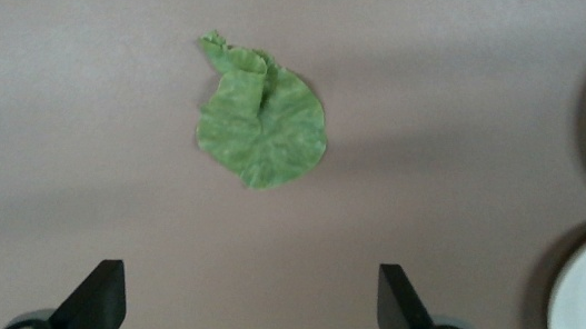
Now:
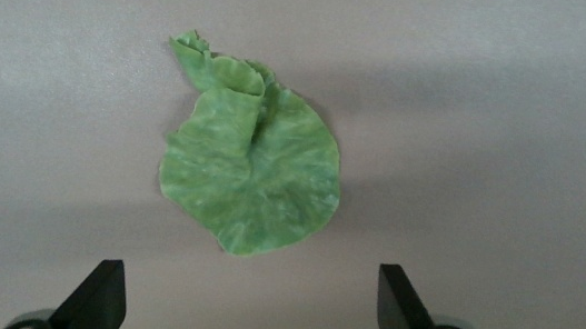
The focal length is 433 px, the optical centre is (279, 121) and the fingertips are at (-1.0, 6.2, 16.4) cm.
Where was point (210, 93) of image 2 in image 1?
[229, 74]
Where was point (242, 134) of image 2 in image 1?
[253, 101]
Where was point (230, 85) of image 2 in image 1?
[242, 67]
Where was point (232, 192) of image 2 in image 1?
[249, 144]
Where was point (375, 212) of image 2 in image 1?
[353, 154]
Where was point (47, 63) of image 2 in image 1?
[112, 61]
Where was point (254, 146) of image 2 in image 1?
[262, 109]
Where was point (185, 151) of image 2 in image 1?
[213, 117]
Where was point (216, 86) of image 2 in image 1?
[232, 69]
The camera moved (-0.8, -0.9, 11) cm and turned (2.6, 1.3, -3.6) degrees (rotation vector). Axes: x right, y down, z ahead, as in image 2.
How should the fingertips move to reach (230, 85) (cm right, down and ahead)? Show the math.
In image 1: (242, 67)
Lens distortion: small
Without the rotation = (242, 67) rotated by (-2.6, -1.3, 3.6) degrees = (235, 84)
Parallax in x = 235 - 230 = 5 px, too small to triangulate
Estimated depth: about 25.9 cm
Right of the camera = (x - centre x) * depth / focal length = (230 - 279) * 25.9 / 433 = -2.9 cm
Down from the camera = (y - centre y) * depth / focal length = (85 - 121) * 25.9 / 433 = -2.2 cm
Offset = (right, down, depth) - fingertips = (-2.9, -2.2, 25.9) - (-1.0, 6.2, 16.4) = (-1.9, -8.4, 9.5) cm
Is that point where the fingertips would close? no
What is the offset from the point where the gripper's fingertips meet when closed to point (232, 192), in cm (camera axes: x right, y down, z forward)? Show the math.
In image 1: (249, 144)
Lens distortion: small
Without the rotation = (249, 144) rotated by (-2.6, -1.3, 3.6) degrees = (237, 162)
Parallax in y = 162 - 192 = -30 px
Pixels from centre = 162 - 121 = 41 px
Depth = (focal length * move down - pixels from centre * move ahead) / parallax = (433 * (-0.9) - 41 * 11) / (-30) = (-389.7 - 451) / (-30) = -840.7 / (-30) = 28.0 cm
Right of the camera = (x - centre x) * depth / focal length = (232 - 279) * 28.0 / 433 = -3.0 cm
Down from the camera = (y - centre y) * depth / focal length = (192 - 121) * 28.0 / 433 = 4.6 cm
Offset = (right, down, depth) - fingertips = (-3.0, 4.6, 28.0) - (-1.0, 6.2, 16.4) = (-2.0, -1.6, 11.6) cm
Is that point where the fingertips would close? no
